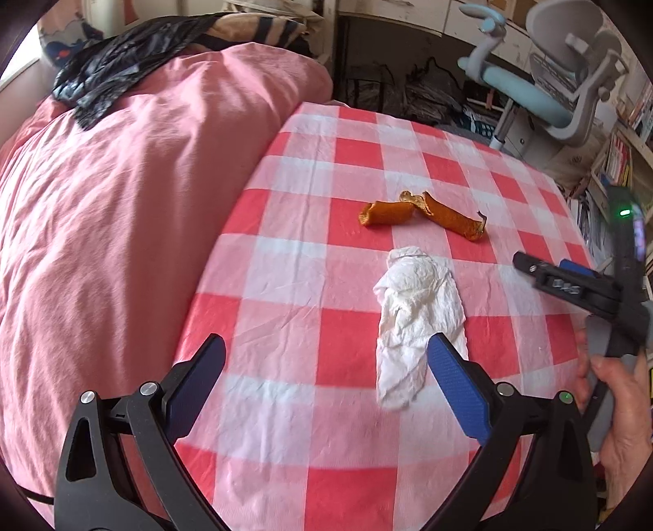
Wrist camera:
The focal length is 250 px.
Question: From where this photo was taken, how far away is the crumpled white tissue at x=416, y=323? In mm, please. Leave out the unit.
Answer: 161

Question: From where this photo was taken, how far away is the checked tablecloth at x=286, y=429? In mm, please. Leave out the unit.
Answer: 126

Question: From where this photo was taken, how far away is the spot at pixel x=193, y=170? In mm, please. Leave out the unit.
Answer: 194

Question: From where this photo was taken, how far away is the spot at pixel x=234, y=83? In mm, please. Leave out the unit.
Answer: 292

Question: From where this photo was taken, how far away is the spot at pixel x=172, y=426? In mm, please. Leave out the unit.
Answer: 57

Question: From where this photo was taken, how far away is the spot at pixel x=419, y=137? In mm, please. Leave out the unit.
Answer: 304

